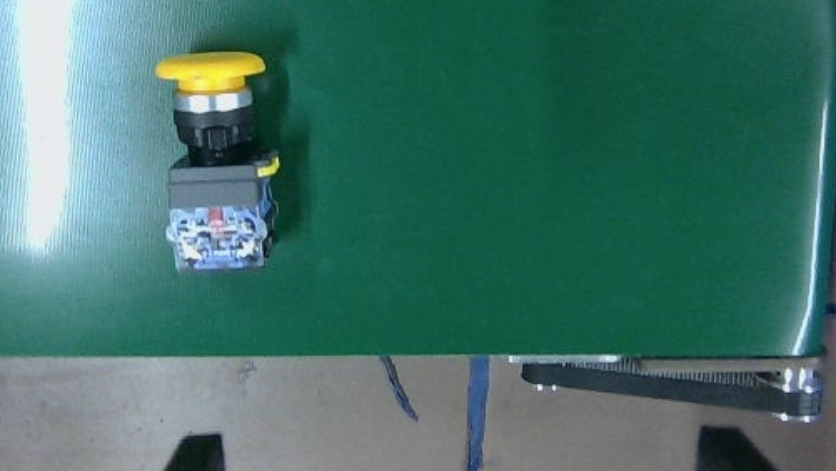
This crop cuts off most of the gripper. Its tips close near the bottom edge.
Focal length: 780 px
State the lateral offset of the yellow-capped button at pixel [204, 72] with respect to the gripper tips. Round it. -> left: 8 cm
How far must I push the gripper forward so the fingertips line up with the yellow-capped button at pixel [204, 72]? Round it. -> 12 cm
